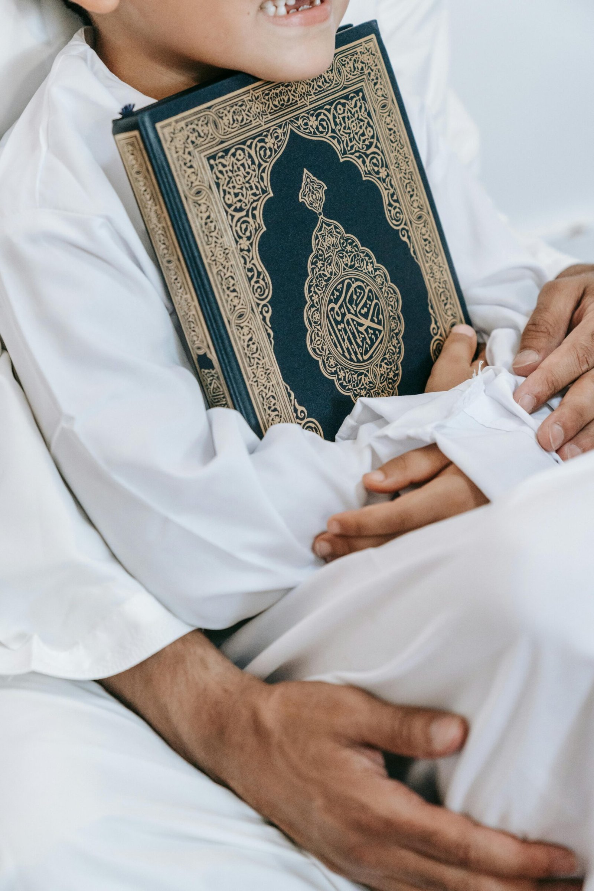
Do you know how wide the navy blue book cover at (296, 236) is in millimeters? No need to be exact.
178
